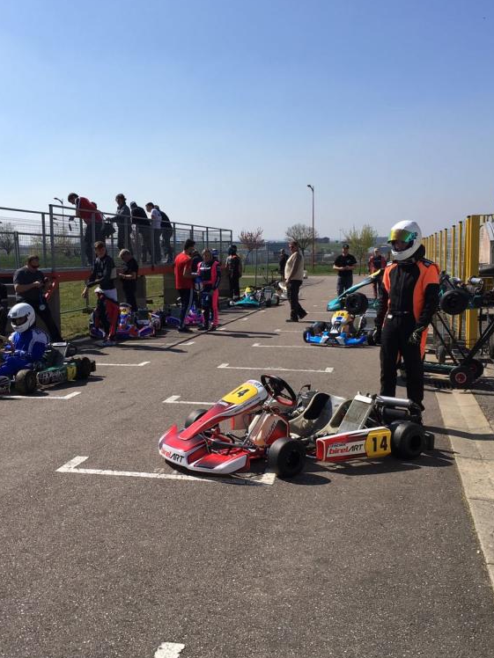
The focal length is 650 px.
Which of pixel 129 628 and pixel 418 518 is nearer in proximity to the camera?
pixel 129 628

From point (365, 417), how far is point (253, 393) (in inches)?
39.4

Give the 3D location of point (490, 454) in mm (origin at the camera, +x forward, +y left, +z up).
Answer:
(5770, -2131, -1099)

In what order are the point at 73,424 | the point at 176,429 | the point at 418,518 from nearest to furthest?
the point at 418,518 → the point at 176,429 → the point at 73,424

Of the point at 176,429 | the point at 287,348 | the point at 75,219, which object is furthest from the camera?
the point at 75,219

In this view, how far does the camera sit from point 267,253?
41414 millimetres

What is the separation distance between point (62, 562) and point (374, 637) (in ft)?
5.89

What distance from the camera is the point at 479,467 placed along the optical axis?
544cm

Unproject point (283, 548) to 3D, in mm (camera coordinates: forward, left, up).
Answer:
(3941, -217, -1331)

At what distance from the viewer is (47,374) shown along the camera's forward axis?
8.64 metres

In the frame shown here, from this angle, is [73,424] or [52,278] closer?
[73,424]

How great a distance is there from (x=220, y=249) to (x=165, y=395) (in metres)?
22.1

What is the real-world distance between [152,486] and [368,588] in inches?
80.5

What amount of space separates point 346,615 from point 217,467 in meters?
2.08

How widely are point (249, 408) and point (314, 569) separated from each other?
2.08 m

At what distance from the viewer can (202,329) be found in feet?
49.6

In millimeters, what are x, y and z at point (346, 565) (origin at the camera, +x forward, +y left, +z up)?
(3734, -567, -1352)

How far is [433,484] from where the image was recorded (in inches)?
200

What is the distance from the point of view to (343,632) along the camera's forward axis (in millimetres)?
3065

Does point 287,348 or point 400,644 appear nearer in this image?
point 400,644

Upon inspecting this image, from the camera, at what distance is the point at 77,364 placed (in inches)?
356

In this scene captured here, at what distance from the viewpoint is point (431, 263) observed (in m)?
6.67

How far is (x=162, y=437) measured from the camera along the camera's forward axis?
559 cm
